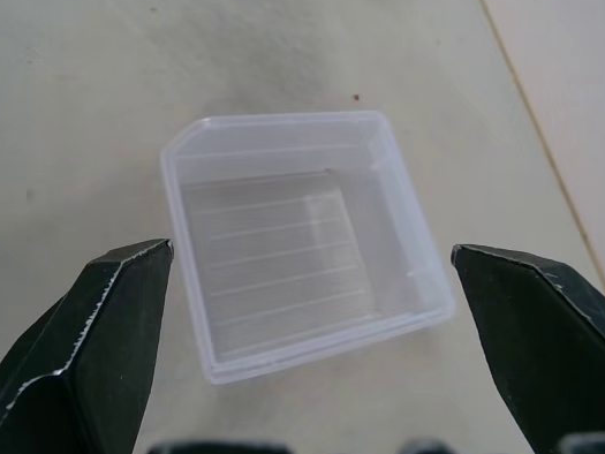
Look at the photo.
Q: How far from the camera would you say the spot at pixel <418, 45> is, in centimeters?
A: around 33.7 cm
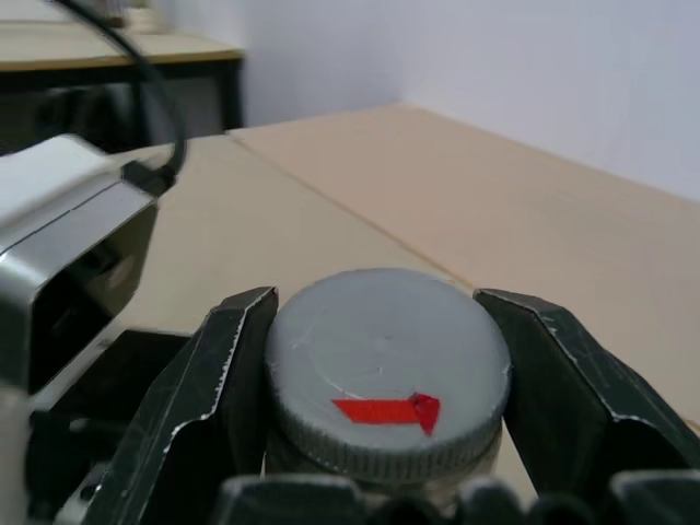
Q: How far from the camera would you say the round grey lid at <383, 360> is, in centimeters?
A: around 7.6 cm
